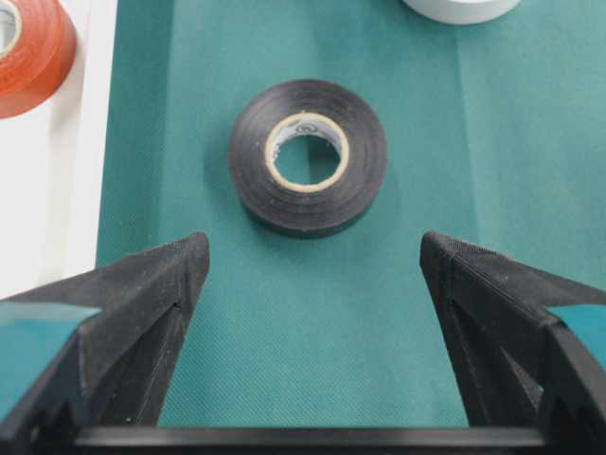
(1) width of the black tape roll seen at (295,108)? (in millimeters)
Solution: 69
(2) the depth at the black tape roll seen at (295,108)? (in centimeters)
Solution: 26.7
